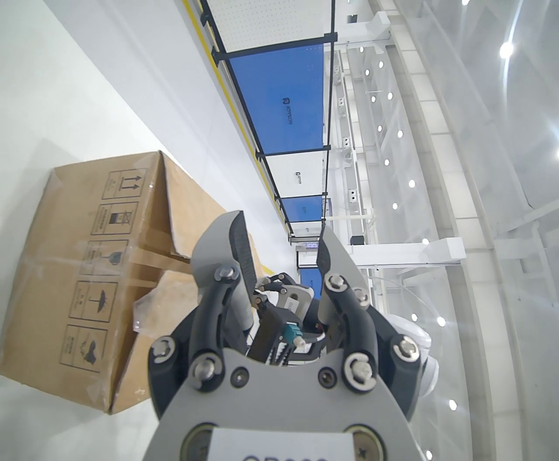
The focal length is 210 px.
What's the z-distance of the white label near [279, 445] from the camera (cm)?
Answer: Roughly 4.4 centimetres.
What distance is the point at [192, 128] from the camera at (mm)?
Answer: Roughly 1579 millimetres.
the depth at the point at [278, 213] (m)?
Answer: Roughly 4.836 metres.
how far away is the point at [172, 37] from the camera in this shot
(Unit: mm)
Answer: Roughly 1330 millimetres.
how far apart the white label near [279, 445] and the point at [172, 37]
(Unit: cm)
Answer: Roughly 203.1 centimetres.
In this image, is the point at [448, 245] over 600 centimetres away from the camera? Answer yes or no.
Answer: No.
